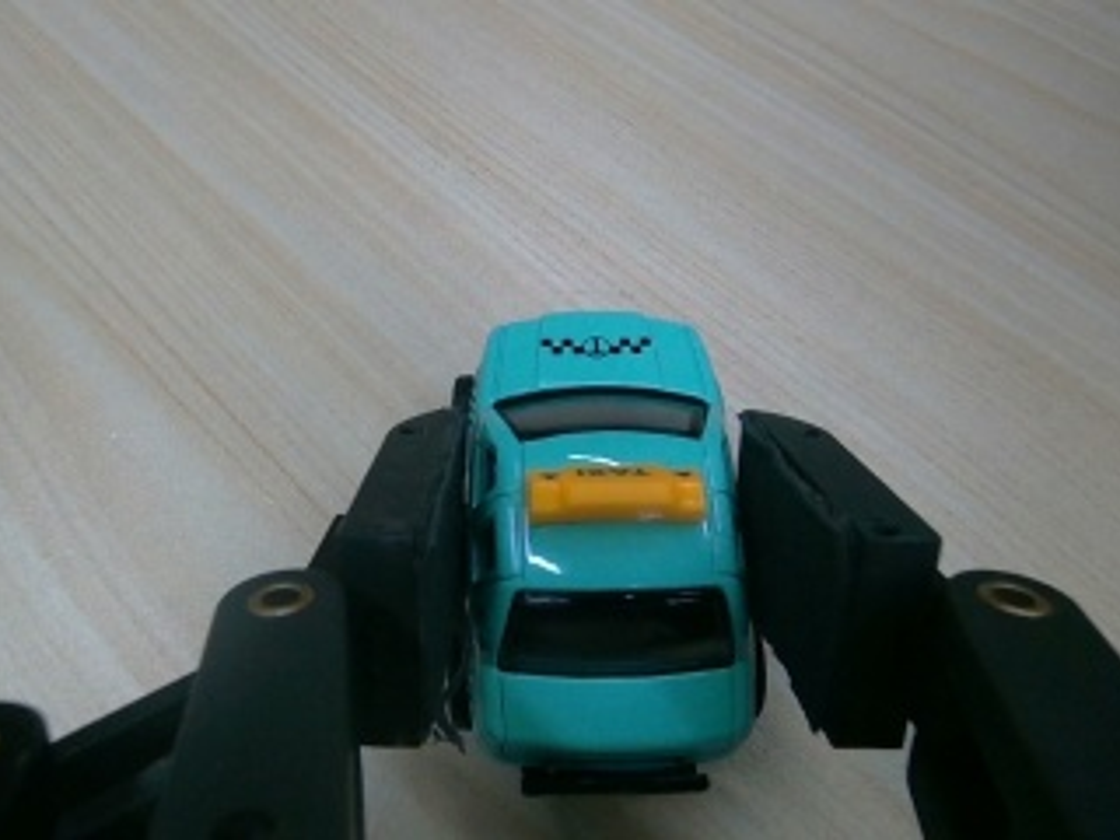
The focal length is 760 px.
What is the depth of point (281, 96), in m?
0.17
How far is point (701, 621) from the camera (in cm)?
8.1
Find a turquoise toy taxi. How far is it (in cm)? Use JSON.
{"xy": [614, 691], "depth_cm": 7.9}
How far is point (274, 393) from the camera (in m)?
0.13
